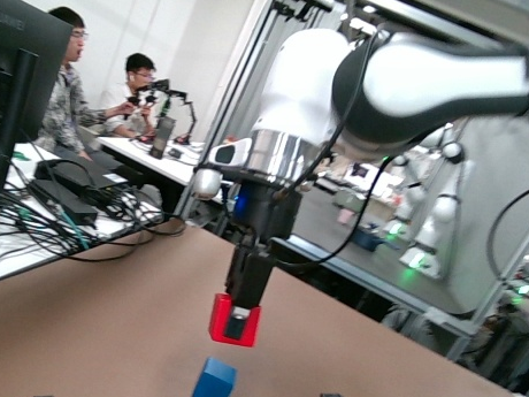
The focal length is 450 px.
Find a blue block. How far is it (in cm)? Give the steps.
Location: (215, 383)
Edges: (199, 377), (230, 392)
Span in the image = √((230 − 199)² + (392 − 377)²) = 34 px
Real span ≈ 4.8 cm
Depth = focal length × real span / span in the image = 450 × 4.8 / 34 = 63.5 cm
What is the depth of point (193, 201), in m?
1.431
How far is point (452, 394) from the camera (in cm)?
107.3
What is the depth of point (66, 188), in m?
1.155
